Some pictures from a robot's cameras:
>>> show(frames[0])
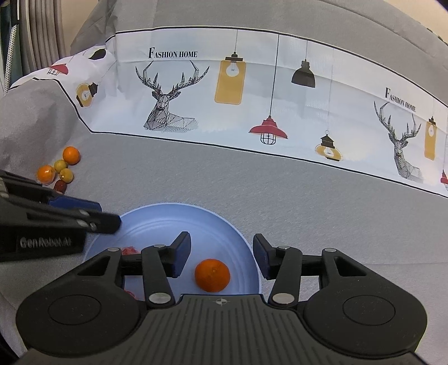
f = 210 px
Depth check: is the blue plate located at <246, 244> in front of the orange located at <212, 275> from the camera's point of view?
No

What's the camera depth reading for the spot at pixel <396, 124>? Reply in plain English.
I'd estimate 394 mm.

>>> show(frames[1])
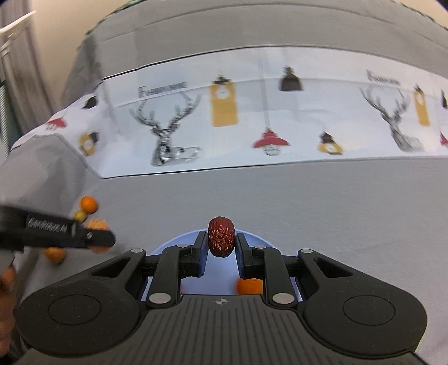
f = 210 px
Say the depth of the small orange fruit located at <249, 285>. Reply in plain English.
About 206 mm.

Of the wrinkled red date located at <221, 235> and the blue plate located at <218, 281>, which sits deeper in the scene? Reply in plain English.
The blue plate is farther.

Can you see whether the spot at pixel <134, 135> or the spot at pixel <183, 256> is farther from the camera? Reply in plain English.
I think the spot at pixel <134, 135>.

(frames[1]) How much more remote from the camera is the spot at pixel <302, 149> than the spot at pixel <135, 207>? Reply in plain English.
The gap is 56 mm.

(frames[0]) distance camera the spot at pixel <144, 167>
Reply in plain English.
Around 348 mm.

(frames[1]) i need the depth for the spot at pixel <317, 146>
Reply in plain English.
It's about 427 mm away.

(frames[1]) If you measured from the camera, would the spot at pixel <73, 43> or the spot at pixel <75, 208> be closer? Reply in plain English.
The spot at pixel <75, 208> is nearer.

